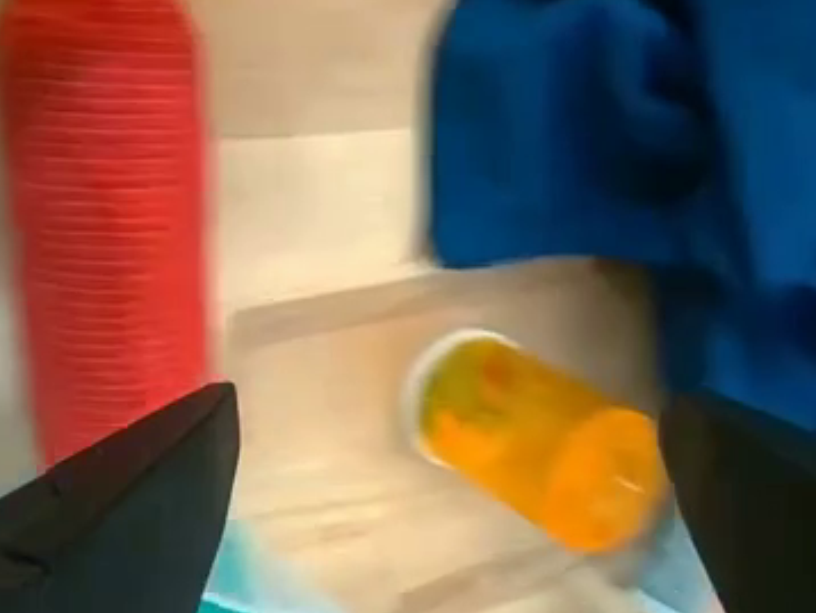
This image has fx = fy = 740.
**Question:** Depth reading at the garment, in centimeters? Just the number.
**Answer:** 18.9

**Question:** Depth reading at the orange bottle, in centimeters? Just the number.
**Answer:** 19.7

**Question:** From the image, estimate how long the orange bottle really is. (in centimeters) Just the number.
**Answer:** 8.0

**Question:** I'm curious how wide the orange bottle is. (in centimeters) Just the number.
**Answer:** 3.7

